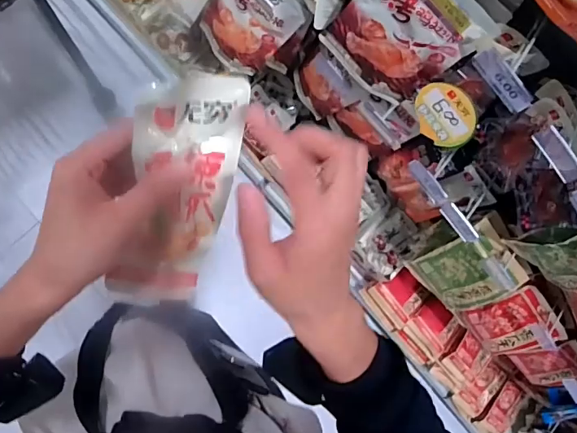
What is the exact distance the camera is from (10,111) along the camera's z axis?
1232 mm

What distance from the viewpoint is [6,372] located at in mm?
306

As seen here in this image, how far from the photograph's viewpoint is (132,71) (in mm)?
1359

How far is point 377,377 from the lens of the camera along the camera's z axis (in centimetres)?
34.9

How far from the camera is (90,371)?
0.452 meters

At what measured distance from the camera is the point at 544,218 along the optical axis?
0.747 metres

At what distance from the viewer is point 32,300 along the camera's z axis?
0.263 m
